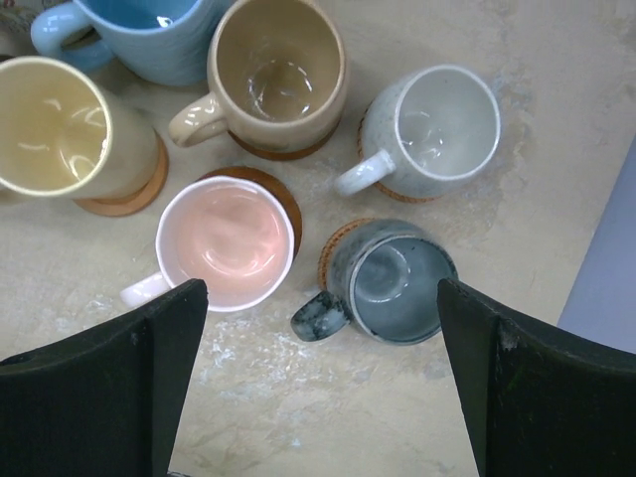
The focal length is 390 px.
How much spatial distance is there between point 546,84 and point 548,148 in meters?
0.060

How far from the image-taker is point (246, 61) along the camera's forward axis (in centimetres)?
28.9

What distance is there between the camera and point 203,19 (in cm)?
25.8

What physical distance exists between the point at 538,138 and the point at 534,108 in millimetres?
28

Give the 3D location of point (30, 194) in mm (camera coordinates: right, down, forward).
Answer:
(-174, -29, 228)

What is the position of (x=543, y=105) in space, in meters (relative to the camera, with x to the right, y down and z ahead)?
(0.210, -0.132, 0.371)

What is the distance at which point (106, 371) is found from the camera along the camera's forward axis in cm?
8.2

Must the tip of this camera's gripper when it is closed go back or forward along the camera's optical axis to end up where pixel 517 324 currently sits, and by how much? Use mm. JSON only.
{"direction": "back", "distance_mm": 54}

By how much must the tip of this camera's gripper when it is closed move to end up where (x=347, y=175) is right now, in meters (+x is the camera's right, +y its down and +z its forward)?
(0.017, -0.063, 0.123)

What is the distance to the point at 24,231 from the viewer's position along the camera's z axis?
0.326 meters

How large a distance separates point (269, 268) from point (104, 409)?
234mm

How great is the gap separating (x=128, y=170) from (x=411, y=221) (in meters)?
0.240

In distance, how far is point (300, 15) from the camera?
0.255 m

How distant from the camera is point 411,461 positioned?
1.275ft

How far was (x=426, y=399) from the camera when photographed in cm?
38.4

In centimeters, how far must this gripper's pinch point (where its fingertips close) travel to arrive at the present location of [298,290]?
21.1

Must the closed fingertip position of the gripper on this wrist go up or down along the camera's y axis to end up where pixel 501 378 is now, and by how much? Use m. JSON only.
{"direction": "down", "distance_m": 0.018}

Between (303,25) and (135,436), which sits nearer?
(135,436)

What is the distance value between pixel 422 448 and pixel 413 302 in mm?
167

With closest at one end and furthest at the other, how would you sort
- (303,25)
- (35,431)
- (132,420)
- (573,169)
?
(35,431) → (132,420) → (303,25) → (573,169)

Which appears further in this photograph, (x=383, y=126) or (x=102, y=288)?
(x=102, y=288)

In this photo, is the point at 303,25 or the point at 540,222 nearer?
the point at 303,25

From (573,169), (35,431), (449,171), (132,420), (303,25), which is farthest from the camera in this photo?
(573,169)

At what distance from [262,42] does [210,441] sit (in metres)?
0.347

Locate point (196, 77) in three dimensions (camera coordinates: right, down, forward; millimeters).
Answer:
(-105, -136, 316)

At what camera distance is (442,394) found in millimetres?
386

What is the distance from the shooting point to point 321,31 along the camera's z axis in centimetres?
25.6
